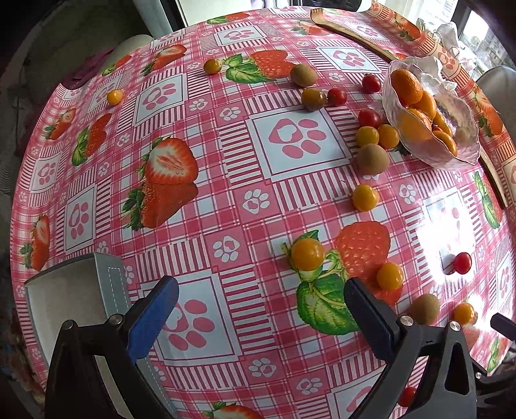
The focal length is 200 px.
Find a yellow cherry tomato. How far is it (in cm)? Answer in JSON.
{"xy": [307, 252], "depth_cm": 12.2}
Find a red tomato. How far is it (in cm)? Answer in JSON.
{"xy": [368, 117], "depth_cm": 13.9}
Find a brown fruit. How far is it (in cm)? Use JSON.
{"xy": [303, 76], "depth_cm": 15.4}
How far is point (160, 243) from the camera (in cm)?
14.5
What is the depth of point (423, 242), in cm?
12.7
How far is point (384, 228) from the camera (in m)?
0.134
